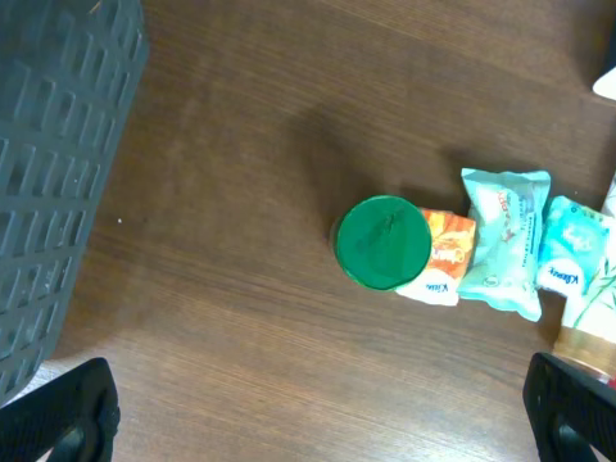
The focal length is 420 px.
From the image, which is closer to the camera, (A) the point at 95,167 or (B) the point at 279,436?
(A) the point at 95,167

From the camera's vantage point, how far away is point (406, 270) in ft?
0.918

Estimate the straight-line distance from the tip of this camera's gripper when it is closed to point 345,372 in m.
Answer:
0.292

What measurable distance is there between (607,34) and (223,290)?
41.6cm

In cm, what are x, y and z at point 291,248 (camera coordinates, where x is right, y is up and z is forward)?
(-1.4, -1.5, 37.0)

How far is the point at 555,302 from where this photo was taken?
367 mm

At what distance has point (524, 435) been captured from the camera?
369 mm

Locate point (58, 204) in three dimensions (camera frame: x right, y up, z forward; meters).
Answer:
(-0.169, 0.018, 0.287)

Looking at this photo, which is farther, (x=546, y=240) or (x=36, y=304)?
(x=546, y=240)

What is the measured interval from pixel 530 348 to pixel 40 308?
405mm

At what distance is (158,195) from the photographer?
370 millimetres

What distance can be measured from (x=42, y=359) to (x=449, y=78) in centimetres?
42.3

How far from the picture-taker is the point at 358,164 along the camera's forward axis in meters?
0.368

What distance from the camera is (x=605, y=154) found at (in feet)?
1.199

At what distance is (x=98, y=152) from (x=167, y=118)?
0.070 metres

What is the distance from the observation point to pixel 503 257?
0.327 meters

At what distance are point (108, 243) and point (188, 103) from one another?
141 millimetres

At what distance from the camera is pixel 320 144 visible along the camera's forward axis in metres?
0.369

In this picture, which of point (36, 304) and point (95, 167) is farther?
point (95, 167)

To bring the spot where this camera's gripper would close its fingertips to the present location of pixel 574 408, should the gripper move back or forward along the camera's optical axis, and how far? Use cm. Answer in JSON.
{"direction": "back", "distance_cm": 2.1}

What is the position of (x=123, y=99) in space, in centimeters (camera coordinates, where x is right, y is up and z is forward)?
(-14.9, 10.7, 34.2)

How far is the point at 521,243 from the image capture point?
0.324m

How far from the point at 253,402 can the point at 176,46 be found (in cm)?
32.1

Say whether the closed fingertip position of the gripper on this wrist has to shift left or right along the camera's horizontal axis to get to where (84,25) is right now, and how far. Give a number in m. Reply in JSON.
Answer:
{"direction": "left", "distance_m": 0.132}

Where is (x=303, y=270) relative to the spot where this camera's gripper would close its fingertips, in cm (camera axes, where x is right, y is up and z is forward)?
(-0.6, -0.1, 27.4)
